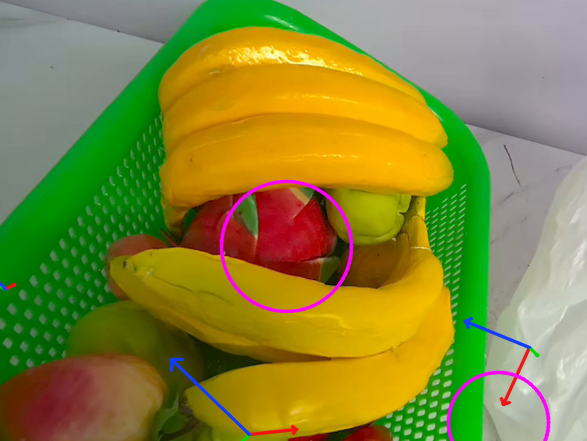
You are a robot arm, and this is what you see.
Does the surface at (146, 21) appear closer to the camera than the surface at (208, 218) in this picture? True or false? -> false
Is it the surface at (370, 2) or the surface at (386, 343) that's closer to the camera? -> surface at (386, 343)
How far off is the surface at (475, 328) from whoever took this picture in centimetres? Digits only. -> 26.3
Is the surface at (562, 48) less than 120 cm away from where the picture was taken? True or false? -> true
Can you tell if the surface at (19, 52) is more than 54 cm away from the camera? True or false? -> false
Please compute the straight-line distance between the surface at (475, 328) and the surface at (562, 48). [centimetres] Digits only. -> 43.6
